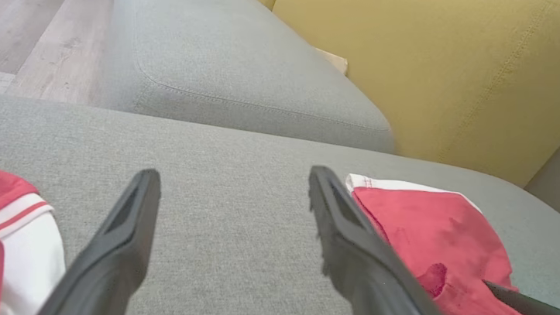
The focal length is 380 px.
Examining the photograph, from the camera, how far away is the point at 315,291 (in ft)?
0.859

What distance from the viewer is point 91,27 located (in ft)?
5.144

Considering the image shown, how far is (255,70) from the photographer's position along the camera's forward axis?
0.702 m

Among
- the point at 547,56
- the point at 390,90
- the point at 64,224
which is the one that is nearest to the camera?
the point at 64,224

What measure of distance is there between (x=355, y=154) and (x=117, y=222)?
1.489 feet

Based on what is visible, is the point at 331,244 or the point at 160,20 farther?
the point at 160,20

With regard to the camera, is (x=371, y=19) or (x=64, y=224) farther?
(x=371, y=19)

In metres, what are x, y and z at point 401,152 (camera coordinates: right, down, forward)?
(0.262, -0.011, 0.863)

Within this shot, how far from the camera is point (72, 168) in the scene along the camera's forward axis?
0.883 feet

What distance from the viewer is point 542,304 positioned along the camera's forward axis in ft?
0.901

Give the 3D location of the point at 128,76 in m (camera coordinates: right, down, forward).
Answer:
(-0.252, -0.136, 0.604)

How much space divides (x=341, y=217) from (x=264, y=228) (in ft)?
0.704

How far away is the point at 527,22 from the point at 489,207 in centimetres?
38.4

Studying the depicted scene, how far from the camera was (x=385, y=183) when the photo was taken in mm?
357

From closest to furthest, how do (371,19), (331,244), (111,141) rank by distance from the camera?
(331,244) → (111,141) → (371,19)

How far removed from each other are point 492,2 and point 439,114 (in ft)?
0.746

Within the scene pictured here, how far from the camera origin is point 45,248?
0.199 meters

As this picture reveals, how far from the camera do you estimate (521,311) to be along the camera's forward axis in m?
0.276

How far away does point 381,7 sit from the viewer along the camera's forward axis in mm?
996

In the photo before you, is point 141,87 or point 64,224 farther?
point 141,87

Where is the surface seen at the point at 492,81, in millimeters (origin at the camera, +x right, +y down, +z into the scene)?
(381, -138, 725)

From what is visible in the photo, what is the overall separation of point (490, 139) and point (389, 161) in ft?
1.155
